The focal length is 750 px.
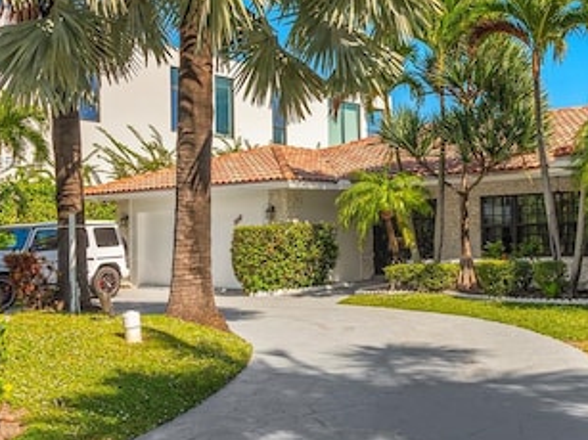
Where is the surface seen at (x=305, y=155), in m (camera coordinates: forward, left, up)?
(24.24, -0.39, 2.08)

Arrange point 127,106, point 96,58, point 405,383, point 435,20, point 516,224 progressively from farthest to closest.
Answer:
point 127,106 > point 516,224 > point 435,20 > point 96,58 > point 405,383

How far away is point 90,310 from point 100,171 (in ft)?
52.9

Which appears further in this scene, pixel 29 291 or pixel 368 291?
pixel 368 291

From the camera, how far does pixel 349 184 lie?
2085cm

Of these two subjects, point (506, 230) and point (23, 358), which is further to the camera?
point (506, 230)

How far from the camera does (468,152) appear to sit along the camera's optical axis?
1720 centimetres

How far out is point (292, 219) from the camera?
21.2 meters

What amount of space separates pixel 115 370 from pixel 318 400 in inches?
98.5

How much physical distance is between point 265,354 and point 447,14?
8787 millimetres

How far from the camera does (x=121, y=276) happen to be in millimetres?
19838

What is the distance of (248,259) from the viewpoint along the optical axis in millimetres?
19778

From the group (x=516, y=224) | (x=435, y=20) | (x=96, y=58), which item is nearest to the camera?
(x=96, y=58)

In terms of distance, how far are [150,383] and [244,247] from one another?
11.3 m

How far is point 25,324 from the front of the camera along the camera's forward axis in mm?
11816

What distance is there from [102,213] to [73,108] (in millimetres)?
12258

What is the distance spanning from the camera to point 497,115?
55.6 feet

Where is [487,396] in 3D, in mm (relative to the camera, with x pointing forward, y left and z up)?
(7795, -2009, -1829)

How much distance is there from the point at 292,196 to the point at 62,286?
27.0 feet

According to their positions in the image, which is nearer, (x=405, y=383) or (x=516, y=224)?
(x=405, y=383)

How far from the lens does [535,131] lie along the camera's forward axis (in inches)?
662

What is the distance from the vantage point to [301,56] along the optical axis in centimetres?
1267

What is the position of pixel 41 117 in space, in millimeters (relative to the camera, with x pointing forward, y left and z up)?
(17514, 5606, 2329)
